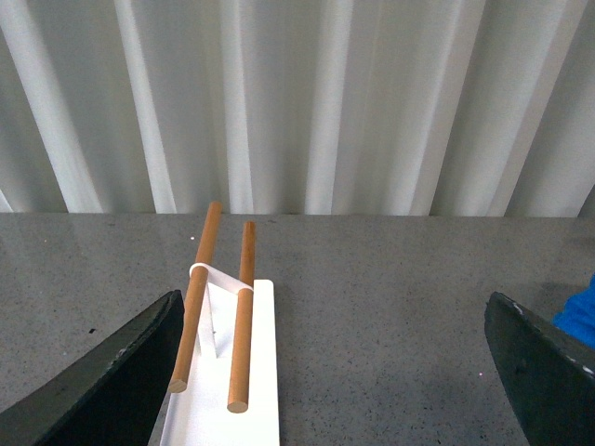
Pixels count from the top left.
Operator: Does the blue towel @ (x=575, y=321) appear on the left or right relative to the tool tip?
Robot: Pretty sure it's right.
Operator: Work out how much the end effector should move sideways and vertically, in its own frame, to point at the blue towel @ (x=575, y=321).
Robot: It's 10.4 inches right and 7.5 inches down.
